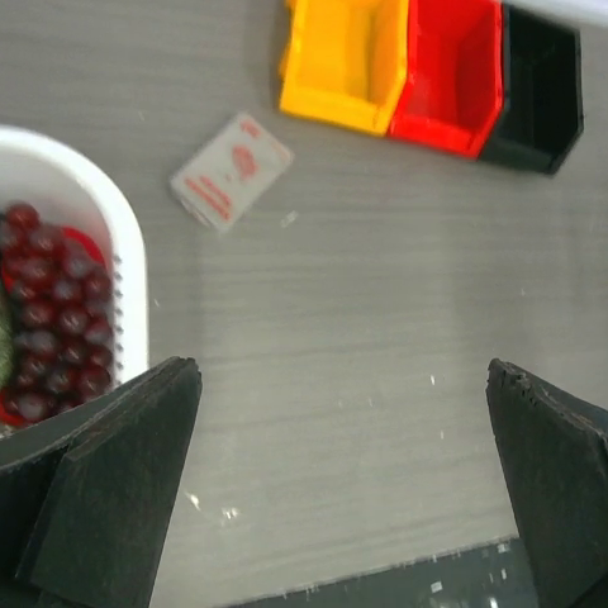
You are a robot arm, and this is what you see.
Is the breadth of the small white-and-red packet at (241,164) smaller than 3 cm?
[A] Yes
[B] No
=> B
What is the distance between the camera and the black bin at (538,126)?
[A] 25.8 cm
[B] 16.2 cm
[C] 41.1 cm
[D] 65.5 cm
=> D
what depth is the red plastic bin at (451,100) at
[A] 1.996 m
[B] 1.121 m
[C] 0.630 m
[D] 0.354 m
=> C
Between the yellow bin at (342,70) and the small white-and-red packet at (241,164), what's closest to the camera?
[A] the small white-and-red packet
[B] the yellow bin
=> A
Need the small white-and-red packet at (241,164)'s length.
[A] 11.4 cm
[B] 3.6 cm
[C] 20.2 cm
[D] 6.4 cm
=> A
